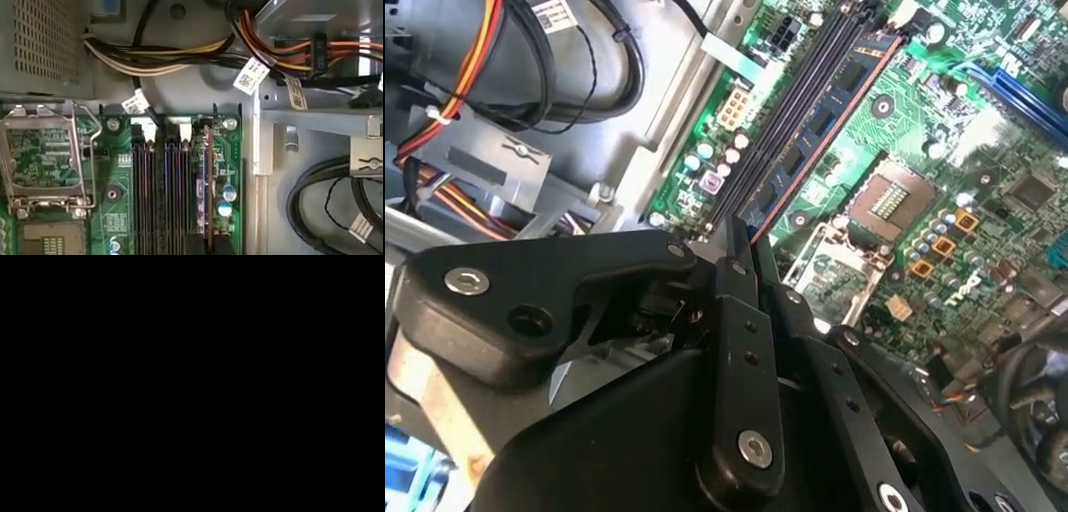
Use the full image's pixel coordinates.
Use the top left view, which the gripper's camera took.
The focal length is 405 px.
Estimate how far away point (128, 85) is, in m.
0.255
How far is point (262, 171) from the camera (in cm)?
25.8
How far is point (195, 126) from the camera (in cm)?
24.8
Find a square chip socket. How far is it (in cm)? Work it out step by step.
Position in the image: (52, 245)
Edge pixels: (21, 253), (85, 253)
Size in pixels = 85 - 21 = 64 px
Physical size ~ 4.0 cm
Distance from the camera = focal length * physical size / size in pixels = 405 * 4.0 / 64 = 25.3 cm
